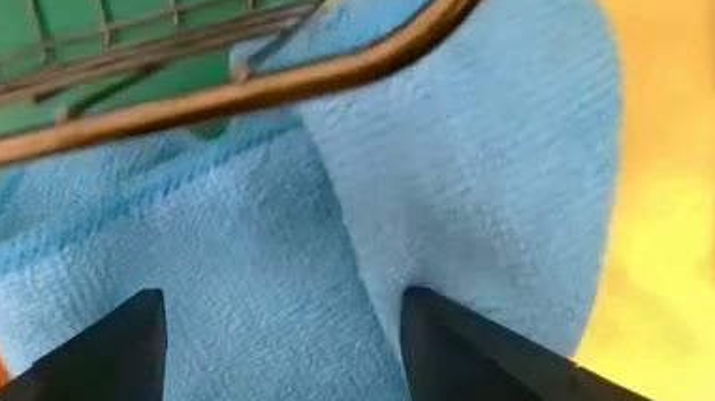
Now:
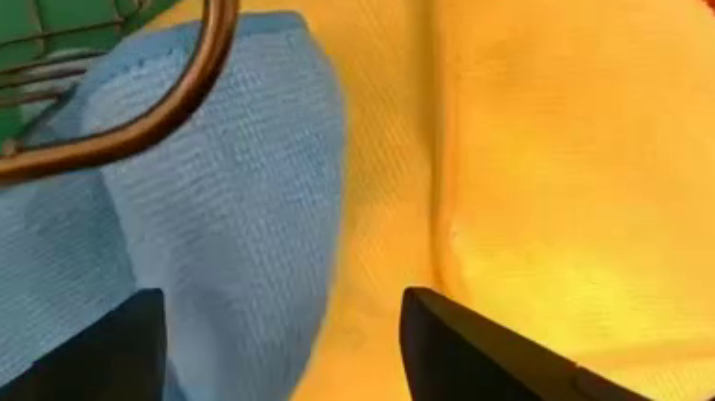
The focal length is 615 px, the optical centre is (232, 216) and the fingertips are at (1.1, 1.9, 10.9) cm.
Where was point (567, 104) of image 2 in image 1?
out of view
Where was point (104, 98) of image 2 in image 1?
[345, 19]
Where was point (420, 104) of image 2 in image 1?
out of view
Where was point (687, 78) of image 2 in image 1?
out of view
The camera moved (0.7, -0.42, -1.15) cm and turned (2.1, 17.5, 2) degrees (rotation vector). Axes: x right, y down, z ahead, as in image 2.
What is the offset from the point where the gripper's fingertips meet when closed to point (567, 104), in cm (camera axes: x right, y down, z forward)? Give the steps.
Same point in image 1: out of view, so can't triangulate
Depth ≈ 14.9 cm
Right of the camera = (x − centre x) × depth / focal length = (567 − 232) × 14.9 / 615 = 8.1 cm
Down from the camera = (y − centre y) × depth / focal length = (104 − 216) × 14.9 / 615 = -2.7 cm
Offset = (right, down, depth) − fingertips = (8.1, -2.7, 14.9) − (1.1, 1.9, 10.9) = (7.0, -4.6, 4.0) cm
If I closed now, would that point be between the fingertips? no
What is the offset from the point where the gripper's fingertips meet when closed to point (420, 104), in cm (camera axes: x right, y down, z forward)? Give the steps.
Same point in image 1: out of view, so can't triangulate
Depth ≈ 16.0 cm
Right of the camera = (x − centre x) × depth / focal length = (420 − 232) × 16.0 / 615 = 4.9 cm
Down from the camera = (y − centre y) × depth / focal length = (104 − 216) × 16.0 / 615 = -2.9 cm
Offset = (right, down, depth) − fingertips = (4.9, -2.9, 16.0) − (1.1, 1.9, 10.9) = (3.8, -4.8, 5.1) cm
If I closed now, would that point be between the fingertips? no
